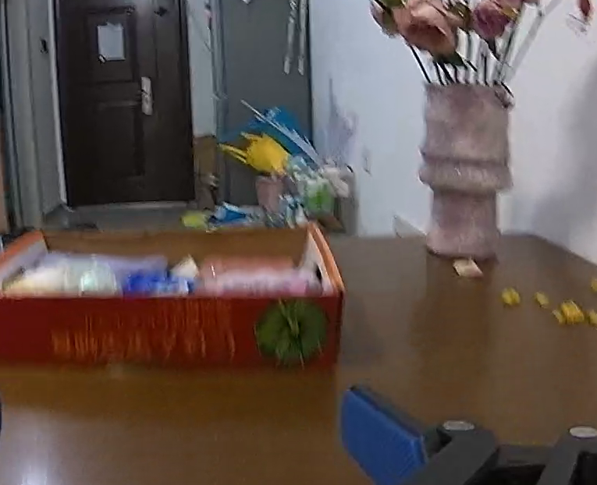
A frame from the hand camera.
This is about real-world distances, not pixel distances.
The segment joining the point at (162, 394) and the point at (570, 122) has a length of 29.2 inches.
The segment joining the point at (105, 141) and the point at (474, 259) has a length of 177.8 inches.
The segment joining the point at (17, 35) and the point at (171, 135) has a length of 62.4 inches.
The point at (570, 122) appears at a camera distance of 32.8 inches.
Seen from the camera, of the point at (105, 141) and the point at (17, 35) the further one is the point at (105, 141).
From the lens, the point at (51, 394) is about 16.0 inches away.
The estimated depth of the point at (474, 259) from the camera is 31.0 inches.
